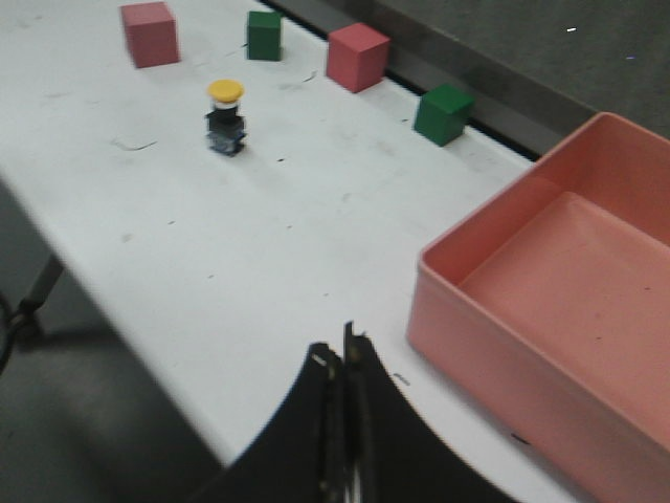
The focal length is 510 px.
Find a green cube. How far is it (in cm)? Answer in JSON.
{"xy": [445, 107], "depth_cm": 61.0}
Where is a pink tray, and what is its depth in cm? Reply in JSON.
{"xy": [540, 309], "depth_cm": 47.4}
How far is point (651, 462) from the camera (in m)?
0.304
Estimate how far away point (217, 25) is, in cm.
80.1
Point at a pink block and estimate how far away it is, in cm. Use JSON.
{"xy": [357, 47], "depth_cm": 66.7}
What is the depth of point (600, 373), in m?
0.432
